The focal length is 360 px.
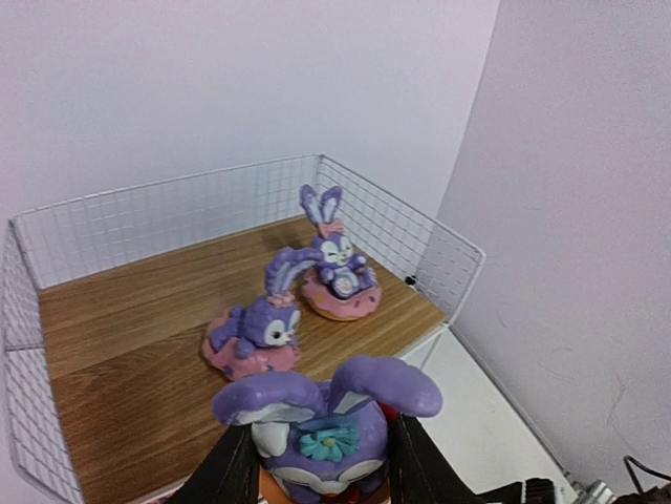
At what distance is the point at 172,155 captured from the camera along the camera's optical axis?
0.549 m

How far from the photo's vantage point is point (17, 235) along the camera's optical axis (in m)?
0.202

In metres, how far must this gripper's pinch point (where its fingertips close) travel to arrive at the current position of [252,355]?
0.107

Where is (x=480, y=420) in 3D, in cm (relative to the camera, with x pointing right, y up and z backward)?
(32.4, -36.5, -63.8)

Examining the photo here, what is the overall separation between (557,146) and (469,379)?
21.01 inches

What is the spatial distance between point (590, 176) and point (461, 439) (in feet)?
1.829

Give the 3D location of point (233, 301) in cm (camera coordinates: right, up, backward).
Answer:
(-7.0, -4.3, -26.4)

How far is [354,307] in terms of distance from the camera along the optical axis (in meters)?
0.255

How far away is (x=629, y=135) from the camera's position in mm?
436

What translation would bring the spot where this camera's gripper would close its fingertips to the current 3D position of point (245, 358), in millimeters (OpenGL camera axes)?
(-45, -10, -97)

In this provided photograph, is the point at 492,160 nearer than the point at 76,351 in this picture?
No

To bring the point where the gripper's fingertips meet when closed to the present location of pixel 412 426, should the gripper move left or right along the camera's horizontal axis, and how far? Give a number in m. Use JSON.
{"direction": "right", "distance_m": 0.021}

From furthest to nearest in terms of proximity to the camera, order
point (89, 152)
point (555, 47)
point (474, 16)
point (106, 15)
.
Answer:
point (474, 16) > point (555, 47) > point (89, 152) > point (106, 15)

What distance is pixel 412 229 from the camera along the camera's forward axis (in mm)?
928

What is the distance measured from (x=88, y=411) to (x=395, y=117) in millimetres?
695

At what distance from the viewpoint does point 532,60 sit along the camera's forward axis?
22.90 inches

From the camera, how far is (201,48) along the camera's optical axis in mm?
465

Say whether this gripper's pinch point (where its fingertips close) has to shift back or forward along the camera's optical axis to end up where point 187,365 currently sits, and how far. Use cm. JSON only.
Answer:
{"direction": "forward", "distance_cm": 11.4}

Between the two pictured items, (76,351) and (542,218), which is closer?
(76,351)

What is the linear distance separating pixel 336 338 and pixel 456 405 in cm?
56.3

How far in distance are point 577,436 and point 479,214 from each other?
22.00 inches

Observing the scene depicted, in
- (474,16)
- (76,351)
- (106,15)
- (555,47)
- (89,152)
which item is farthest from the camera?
(474,16)

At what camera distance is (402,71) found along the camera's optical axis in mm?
628

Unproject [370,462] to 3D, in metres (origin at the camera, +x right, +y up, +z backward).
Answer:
(0.010, -0.050, -0.072)

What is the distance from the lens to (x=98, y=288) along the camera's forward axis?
9.63 inches

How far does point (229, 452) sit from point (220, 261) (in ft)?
0.804

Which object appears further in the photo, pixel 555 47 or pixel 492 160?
pixel 492 160
